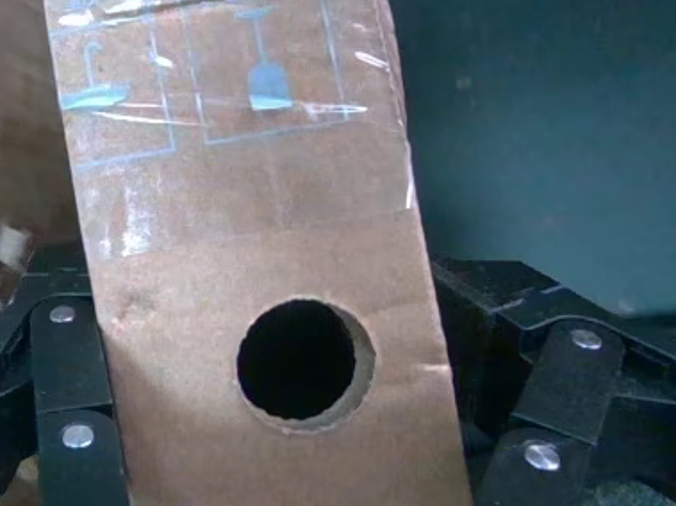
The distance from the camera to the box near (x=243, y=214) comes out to 12.1 cm.
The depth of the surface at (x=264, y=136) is 12.1 cm.
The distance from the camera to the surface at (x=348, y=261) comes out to 12.4 cm.
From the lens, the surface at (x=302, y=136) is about 12.1 cm away.
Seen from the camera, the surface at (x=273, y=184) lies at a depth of 12.1 cm.
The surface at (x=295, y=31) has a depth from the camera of 12.0 cm.
